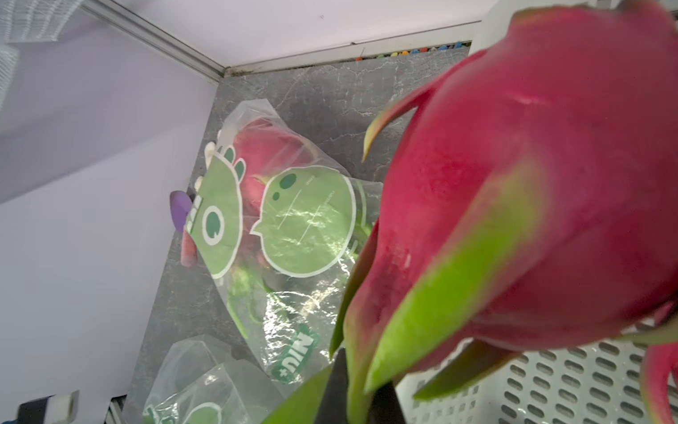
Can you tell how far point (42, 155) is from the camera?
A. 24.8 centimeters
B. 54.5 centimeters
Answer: B
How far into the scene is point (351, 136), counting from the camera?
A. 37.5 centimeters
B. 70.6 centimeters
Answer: A
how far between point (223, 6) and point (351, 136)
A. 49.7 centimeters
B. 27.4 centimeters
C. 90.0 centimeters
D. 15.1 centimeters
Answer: B
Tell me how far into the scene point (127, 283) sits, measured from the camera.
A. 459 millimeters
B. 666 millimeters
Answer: B
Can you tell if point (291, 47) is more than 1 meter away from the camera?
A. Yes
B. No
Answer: B
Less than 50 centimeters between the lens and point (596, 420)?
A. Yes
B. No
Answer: A
